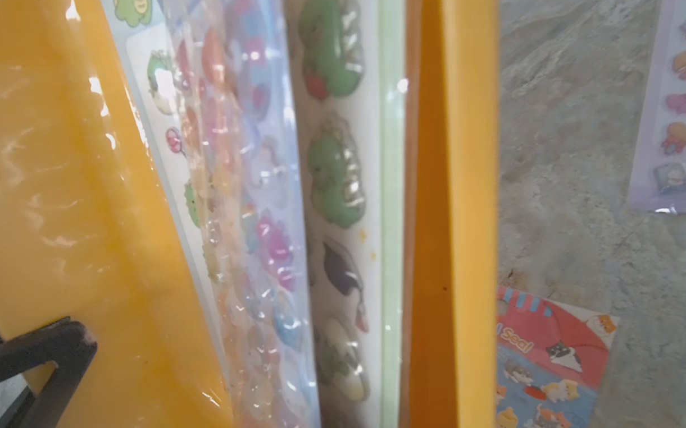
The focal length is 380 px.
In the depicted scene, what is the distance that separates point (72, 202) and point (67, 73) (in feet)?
0.171

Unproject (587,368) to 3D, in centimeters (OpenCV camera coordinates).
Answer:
(11.0, 6.6, 17.7)

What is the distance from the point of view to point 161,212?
176 mm

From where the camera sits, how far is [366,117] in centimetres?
6.7

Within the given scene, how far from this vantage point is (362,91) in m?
0.067

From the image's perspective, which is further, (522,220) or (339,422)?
(522,220)

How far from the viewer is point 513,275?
207 mm

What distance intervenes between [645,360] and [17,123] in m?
0.278

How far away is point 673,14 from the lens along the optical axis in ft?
0.737

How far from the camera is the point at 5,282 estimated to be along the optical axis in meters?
0.136

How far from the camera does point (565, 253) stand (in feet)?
0.659

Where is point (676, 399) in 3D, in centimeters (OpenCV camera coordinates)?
(13.4, 7.1, 16.0)

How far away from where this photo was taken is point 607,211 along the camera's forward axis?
200 millimetres

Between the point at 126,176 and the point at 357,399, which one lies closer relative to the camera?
the point at 357,399

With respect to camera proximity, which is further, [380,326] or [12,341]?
[12,341]

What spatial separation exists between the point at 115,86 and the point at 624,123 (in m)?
0.247

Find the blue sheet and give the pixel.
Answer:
(249,194)
